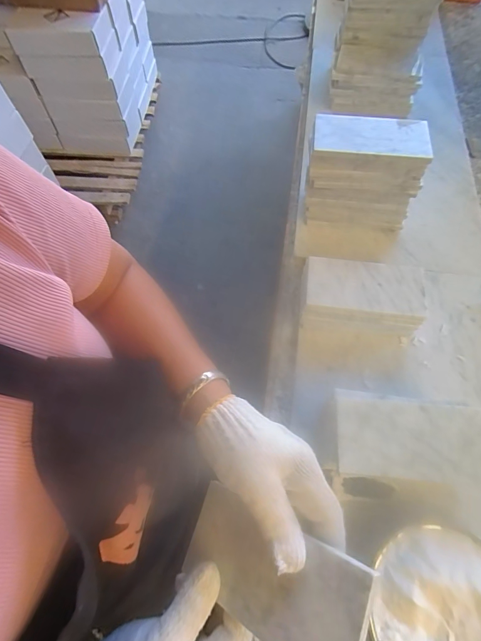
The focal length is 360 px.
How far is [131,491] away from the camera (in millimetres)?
261

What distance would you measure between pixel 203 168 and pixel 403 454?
65.28 inches

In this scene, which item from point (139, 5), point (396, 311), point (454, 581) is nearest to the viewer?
point (454, 581)

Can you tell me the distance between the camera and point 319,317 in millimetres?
480

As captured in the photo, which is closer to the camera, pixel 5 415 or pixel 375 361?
pixel 5 415

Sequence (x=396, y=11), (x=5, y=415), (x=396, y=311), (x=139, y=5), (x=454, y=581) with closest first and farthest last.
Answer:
(x=5, y=415) < (x=454, y=581) < (x=396, y=311) < (x=396, y=11) < (x=139, y=5)

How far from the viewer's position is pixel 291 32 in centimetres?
170.2

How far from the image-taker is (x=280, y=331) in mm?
523

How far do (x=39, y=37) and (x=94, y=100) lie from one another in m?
0.216

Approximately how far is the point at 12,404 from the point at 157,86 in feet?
5.926

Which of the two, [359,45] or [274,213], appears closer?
[359,45]

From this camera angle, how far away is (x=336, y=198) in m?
0.534

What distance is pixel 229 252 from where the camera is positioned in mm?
1512

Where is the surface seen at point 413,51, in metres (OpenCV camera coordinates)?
(0.320, -0.496, 0.662)

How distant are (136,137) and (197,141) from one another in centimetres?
34.8

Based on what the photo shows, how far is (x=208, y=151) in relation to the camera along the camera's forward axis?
5.808 ft

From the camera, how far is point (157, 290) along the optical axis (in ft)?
1.239

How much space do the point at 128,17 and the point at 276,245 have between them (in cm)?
96.4

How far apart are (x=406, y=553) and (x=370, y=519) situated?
0.179 feet

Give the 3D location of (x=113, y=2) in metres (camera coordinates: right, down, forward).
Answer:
(-0.414, -1.037, 1.170)

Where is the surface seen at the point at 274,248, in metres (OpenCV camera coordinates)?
(0.139, -0.300, 1.486)

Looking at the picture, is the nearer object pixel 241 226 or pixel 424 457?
pixel 424 457

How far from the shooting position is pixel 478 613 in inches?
12.68
